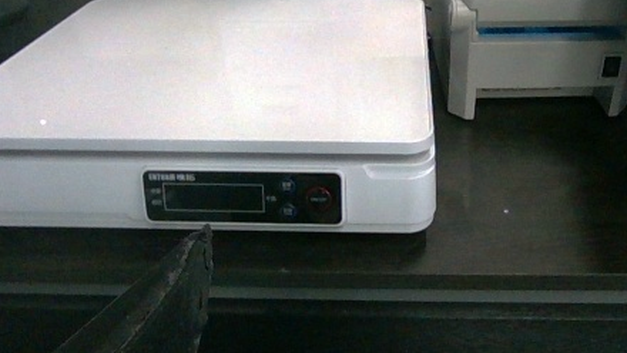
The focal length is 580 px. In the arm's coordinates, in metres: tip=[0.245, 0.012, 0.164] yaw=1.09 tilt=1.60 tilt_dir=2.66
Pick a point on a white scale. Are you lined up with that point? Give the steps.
White scale: at (77, 147)
Spot straight below the gripper: below the picture
Error right in the picture ≈ -0.214 m
Error up in the picture ≈ 0.239 m
Picture right, in the arm's axes = (cos(yaw), sin(yaw)) = (cos(1.09), sin(1.09)) = (0.462, 0.887)
Picture up, in the arm's axes = (-sin(yaw), cos(yaw)) = (-0.887, 0.462)
Move = error right × picture right + error up × picture up = -0.214 × (0.462, 0.887) + 0.239 × (-0.887, 0.462) = (-0.311, -0.079) m
Goal = tip + move = (0.245, 0.012) + (-0.311, -0.079) = (-0.066, -0.067) m
Distance to move = √((-0.311)² + (-0.079)²) = 0.321 m
Lined up (within 0.02 m)? 0.321 ≥ 0.02, so no
